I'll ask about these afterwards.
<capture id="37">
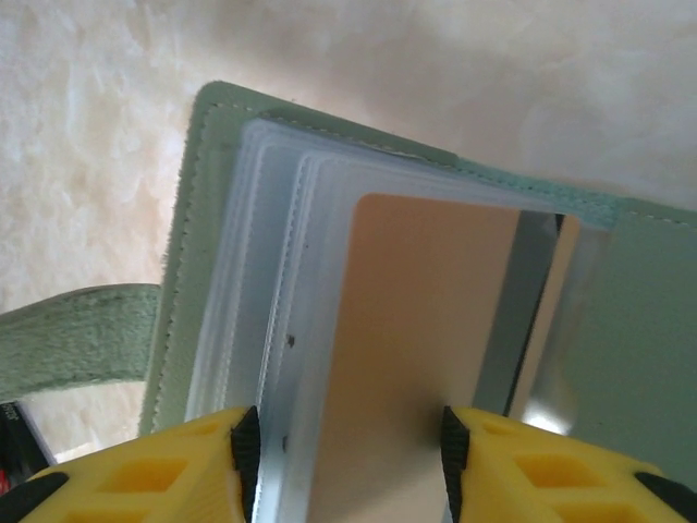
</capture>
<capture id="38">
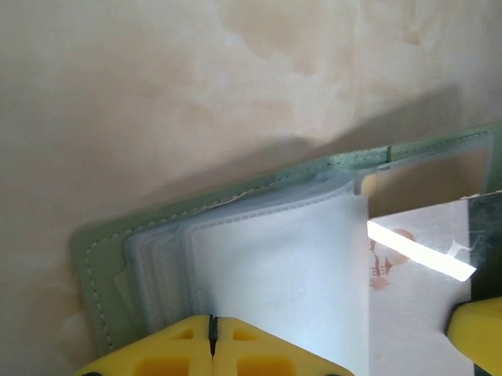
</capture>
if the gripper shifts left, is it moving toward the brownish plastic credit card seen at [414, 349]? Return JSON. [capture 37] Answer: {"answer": false}
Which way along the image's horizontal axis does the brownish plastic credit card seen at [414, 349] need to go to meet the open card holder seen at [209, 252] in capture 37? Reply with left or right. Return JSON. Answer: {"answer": "left"}
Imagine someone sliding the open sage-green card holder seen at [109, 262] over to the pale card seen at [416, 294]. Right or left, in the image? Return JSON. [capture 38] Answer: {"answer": "right"}
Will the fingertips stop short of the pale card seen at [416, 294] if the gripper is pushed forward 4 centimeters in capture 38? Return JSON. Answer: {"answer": false}
